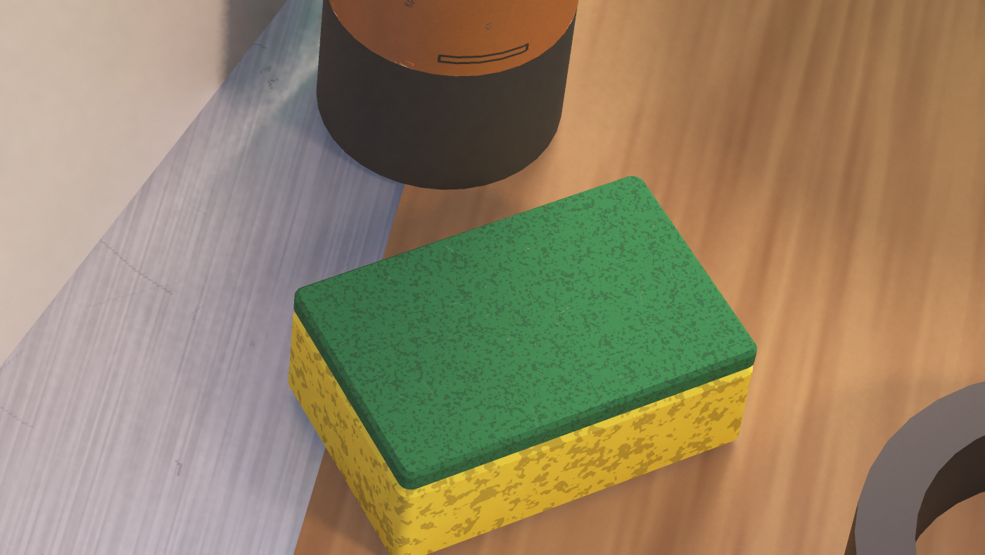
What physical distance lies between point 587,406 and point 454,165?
3.82 inches

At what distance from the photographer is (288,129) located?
3.091 ft

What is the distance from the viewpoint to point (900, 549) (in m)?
0.845

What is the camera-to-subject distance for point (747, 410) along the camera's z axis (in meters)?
0.897

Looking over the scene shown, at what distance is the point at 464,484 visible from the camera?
846 millimetres

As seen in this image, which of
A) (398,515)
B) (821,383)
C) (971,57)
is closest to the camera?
(398,515)

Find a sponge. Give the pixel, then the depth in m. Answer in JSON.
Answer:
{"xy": [518, 366], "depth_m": 0.856}

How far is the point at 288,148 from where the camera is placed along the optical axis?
0.938 meters

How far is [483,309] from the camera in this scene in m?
0.865

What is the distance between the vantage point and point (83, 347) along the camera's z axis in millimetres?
894

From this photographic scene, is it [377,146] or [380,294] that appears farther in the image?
[377,146]

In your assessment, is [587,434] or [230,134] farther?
[230,134]

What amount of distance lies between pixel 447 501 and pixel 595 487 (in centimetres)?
4.2

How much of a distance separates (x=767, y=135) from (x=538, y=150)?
58mm

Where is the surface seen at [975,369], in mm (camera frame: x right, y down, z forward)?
(112, 21, 910)

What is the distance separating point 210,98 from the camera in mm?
946

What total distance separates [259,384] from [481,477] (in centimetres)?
7.0

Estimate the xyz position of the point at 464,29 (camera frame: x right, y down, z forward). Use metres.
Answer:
(-0.006, -0.056, 0.889)
